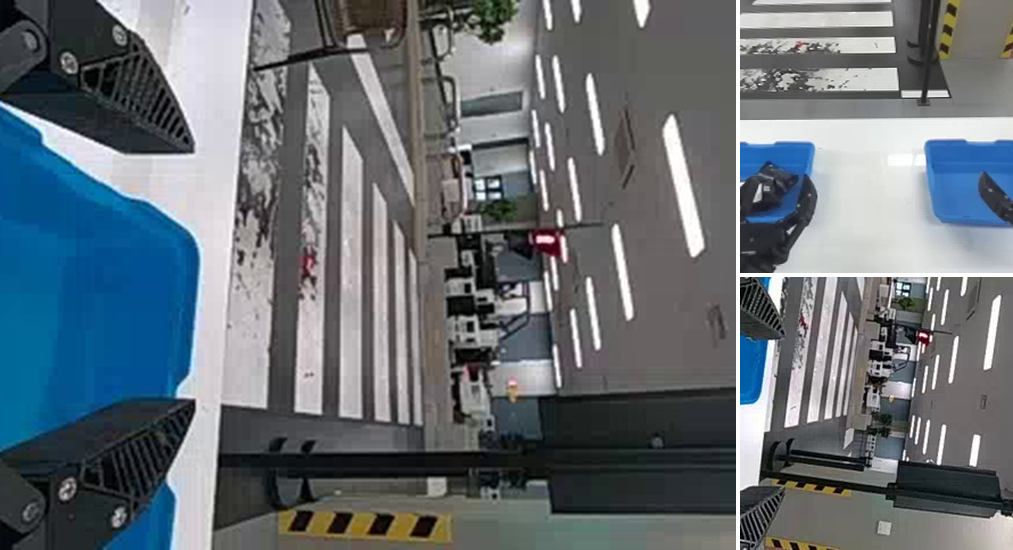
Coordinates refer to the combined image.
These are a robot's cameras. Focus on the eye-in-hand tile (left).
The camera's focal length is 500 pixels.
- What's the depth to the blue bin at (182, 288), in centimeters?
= 40.6
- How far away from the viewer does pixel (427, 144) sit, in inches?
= 260.3
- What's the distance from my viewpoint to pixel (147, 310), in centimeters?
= 40.0
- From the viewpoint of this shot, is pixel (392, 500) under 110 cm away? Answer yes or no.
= No
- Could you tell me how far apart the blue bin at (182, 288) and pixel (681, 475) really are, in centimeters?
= 147.2
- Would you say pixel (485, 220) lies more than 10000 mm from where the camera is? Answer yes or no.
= No
